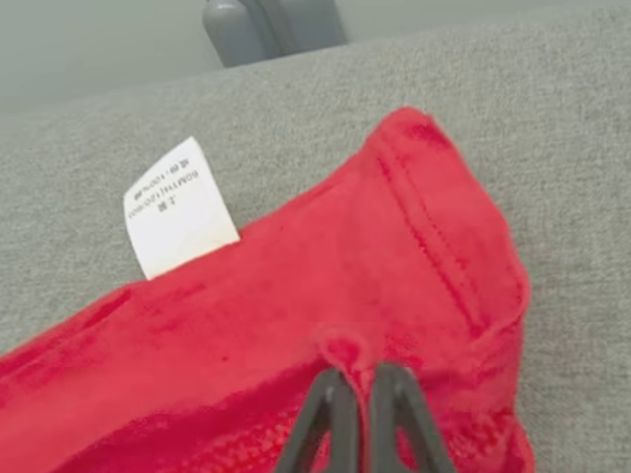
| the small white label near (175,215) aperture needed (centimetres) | 2.5 |
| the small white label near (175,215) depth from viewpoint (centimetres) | 18.0 |
